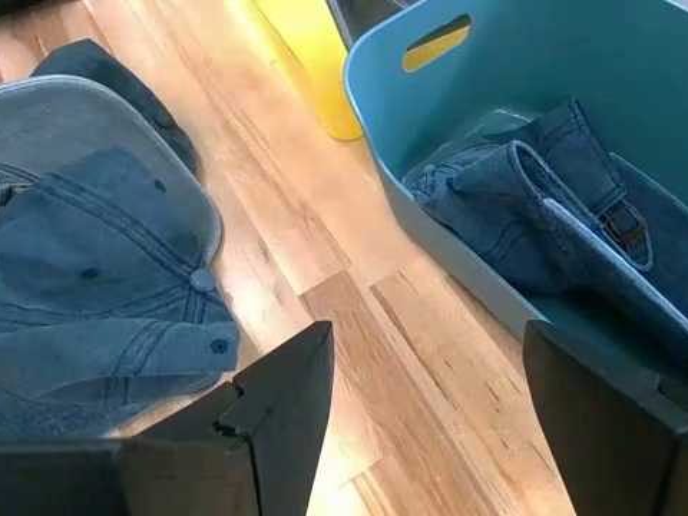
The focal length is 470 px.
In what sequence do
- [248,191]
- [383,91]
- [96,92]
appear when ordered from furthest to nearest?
[248,191] → [96,92] → [383,91]

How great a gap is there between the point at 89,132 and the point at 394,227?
0.21 meters

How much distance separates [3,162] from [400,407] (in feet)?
0.94

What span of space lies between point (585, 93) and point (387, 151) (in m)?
0.15

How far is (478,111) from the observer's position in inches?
14.18

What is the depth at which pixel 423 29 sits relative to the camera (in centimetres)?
28.8

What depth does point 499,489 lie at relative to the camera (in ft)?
0.81

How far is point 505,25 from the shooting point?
0.31 meters

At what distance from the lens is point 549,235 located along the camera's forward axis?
0.722 ft

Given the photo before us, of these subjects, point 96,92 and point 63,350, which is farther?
point 96,92

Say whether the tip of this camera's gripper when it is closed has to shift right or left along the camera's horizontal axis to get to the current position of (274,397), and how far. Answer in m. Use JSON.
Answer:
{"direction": "left", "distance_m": 0.032}

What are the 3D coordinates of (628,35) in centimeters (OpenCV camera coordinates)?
(18.0, -14.2, 27.5)

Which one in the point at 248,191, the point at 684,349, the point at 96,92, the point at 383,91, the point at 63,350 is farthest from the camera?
the point at 248,191

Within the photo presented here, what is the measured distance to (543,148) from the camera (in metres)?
0.32

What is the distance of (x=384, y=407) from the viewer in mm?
278

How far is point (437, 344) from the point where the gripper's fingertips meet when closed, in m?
0.19

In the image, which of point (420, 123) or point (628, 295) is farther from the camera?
point (420, 123)

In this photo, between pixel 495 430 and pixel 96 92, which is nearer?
pixel 495 430

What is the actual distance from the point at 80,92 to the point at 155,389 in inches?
7.81

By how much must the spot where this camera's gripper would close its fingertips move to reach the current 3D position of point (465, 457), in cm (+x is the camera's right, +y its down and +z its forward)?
(4.7, 9.5, 15.0)

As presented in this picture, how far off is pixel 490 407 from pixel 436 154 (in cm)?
19.4

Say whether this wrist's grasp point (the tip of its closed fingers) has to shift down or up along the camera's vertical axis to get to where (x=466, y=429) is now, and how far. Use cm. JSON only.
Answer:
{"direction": "down", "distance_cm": 8.2}

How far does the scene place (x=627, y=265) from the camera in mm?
194

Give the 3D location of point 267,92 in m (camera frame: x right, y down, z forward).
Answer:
(-0.068, -0.149, 0.428)

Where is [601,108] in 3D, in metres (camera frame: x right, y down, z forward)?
(0.185, -0.108, 0.315)

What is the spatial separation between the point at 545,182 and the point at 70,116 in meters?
0.30

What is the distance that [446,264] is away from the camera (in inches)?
11.65
